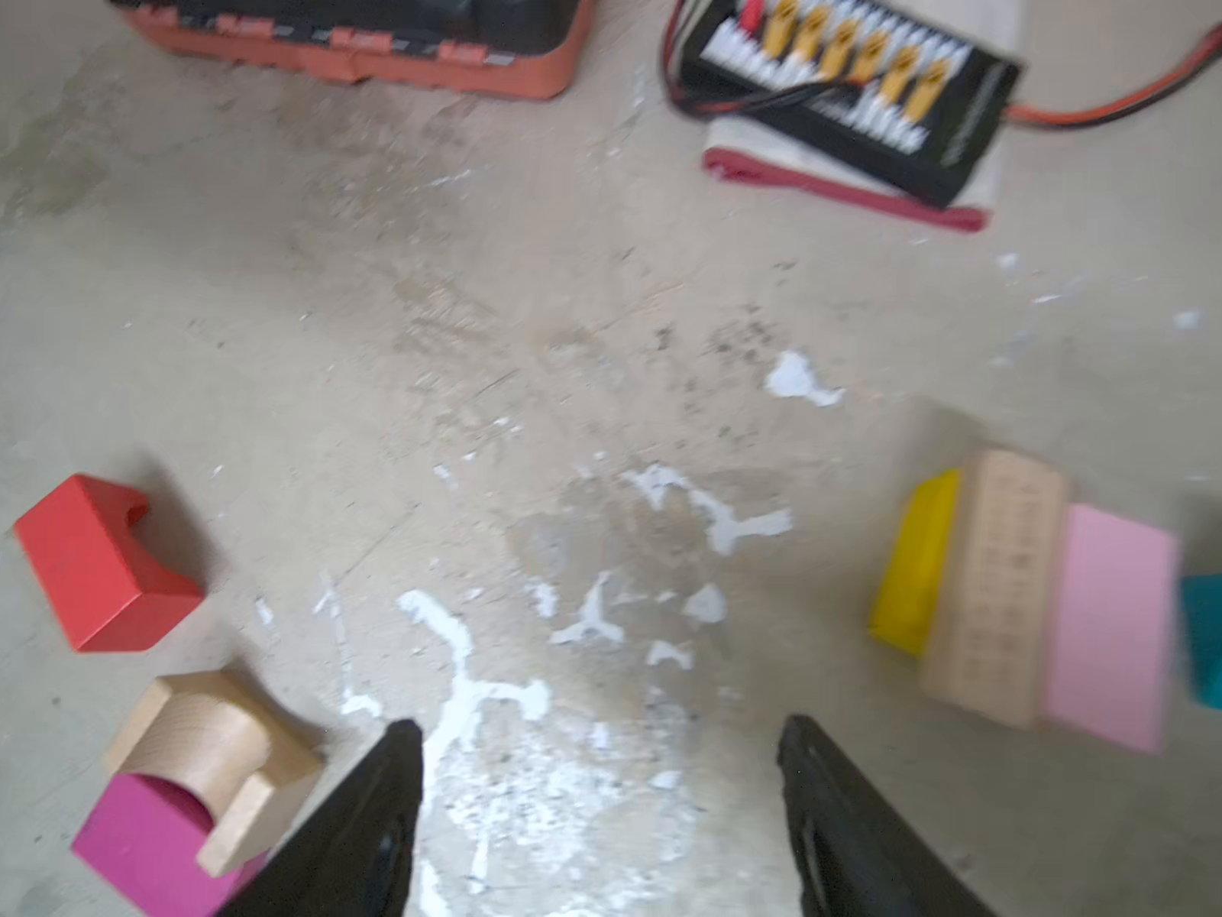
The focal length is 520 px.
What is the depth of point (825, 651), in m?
0.193
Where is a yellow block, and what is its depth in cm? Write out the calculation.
Pixel: (916, 568)
Opposite edges: (895, 645), (938, 477)
Span in the image = sqrt((938 - 895)^2 + (645 - 477)^2) = 173 px
Physical span ≈ 5.8 cm
Distance from the camera = focal length * physical span / span in the image = 520 * 5.8 / 173 = 17.4 cm
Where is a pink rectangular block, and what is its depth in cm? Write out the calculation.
Pixel: (1120, 565)
Opposite edges: (1101, 736), (1127, 520)
Span in the image = sqrt((1127 - 1101)^2 + (736 - 520)^2) = 218 px
Physical span ≈ 5.9 cm
Distance from the camera = focal length * physical span / span in the image = 520 * 5.9 / 218 = 14.1 cm
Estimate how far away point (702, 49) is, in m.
0.238
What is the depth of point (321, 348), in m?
0.246
